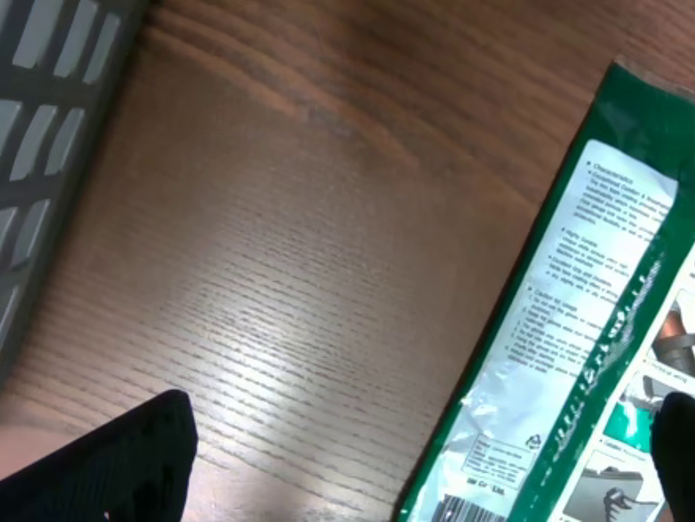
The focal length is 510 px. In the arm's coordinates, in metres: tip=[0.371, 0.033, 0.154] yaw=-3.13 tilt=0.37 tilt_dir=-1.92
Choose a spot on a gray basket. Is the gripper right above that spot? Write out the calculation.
Gray basket: pixel (7, 112)
Going straight down, the gripper lands at: (372, 272)
Offset right in the image ≈ -0.107 m
Offset up in the image ≈ 0.062 m
Image right, in the arm's axes = (cos(yaw), sin(yaw)) = (cos(-3.13), sin(-3.13)) = (-1.000, -0.012)
Image up, in the arm's axes = (-sin(yaw), cos(yaw)) = (0.012, -1.000)
Move = offset right × image right + offset up × image up = -0.107 × (-1.000, -0.012) + 0.062 × (0.012, -1.000) = (0.108, -0.061) m
New position = tip + move = (0.371, 0.033) + (0.108, -0.061) = (0.479, -0.028) m
Length of the move = √(0.108² + (-0.061)²) = 0.124 m
Lined up (within 0.02 m)? 0.124 ≥ 0.02, so no
